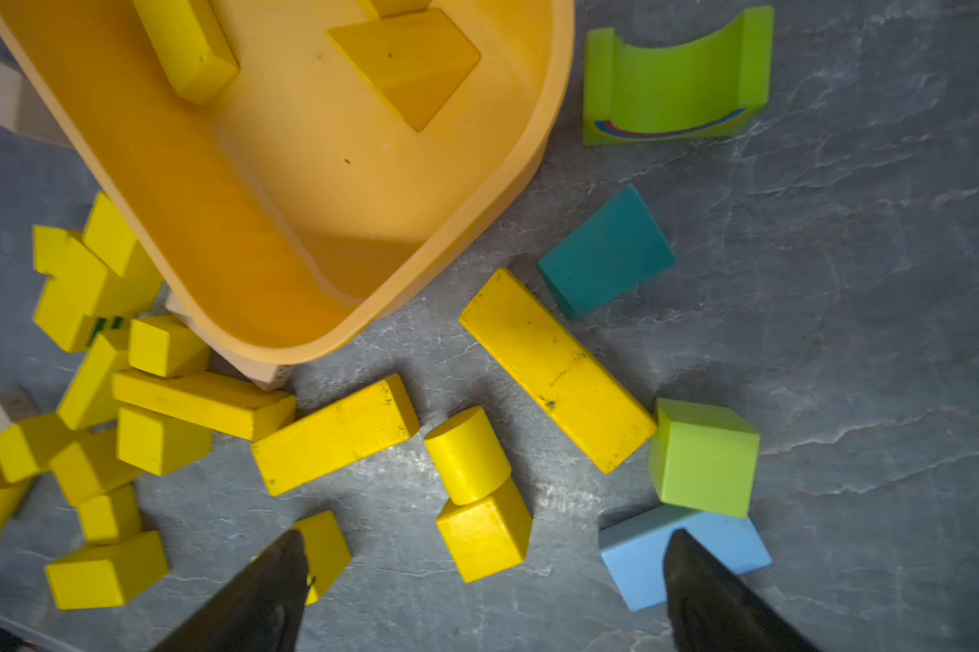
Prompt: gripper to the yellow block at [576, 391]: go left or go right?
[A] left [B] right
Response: B

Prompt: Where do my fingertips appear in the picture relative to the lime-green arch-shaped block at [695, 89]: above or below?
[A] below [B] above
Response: A

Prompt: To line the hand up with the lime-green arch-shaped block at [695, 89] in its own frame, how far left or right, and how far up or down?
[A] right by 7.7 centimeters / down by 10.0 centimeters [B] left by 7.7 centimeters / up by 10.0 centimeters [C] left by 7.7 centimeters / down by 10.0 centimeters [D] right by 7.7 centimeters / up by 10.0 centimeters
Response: D

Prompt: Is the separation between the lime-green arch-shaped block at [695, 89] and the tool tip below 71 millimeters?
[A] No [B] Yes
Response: A

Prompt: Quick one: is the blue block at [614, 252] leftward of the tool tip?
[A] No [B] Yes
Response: A

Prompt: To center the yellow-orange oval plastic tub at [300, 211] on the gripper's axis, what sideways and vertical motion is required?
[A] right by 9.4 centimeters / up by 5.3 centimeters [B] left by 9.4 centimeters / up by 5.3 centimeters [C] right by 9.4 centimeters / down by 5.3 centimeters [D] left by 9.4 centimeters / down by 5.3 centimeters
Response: B

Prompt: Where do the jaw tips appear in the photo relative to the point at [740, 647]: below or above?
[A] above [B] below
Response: A

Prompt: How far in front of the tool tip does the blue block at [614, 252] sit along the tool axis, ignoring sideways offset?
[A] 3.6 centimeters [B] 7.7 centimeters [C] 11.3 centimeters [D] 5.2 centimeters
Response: B

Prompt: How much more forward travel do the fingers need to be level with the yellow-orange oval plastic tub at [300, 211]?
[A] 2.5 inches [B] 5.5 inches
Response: B

